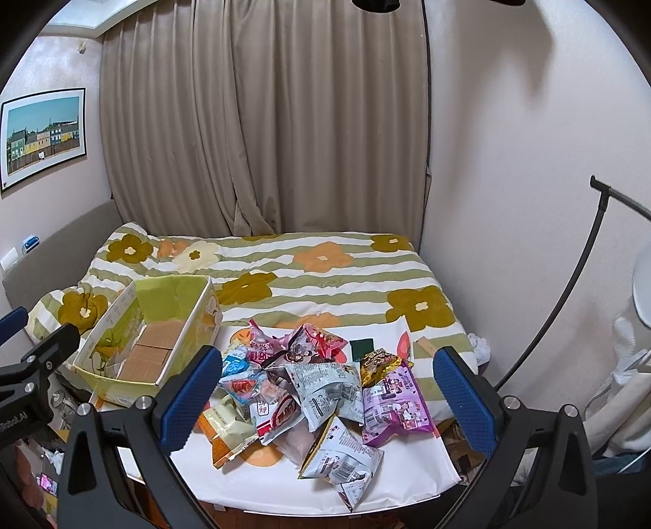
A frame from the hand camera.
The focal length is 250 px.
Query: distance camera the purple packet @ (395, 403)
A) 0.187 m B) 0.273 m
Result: B
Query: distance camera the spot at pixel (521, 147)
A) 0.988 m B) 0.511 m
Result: B
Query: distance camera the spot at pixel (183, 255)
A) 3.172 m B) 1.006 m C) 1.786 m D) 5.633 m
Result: B
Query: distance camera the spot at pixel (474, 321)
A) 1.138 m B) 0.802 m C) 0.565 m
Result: B
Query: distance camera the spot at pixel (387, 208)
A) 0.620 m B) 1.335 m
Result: B
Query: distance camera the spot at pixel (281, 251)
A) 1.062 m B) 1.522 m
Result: A
